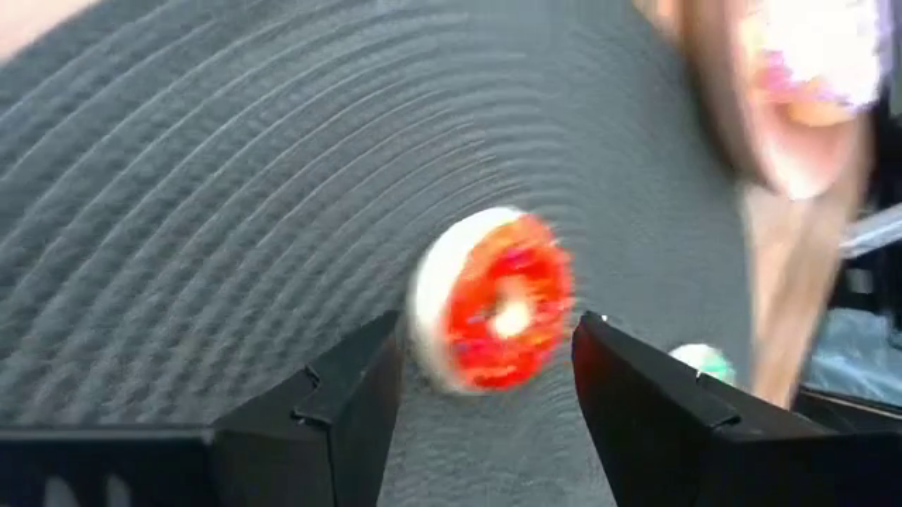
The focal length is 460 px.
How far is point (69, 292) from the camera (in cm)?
7.7
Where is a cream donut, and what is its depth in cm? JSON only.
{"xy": [489, 283], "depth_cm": 11.3}
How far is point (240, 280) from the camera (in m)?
0.094
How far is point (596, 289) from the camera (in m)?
0.172
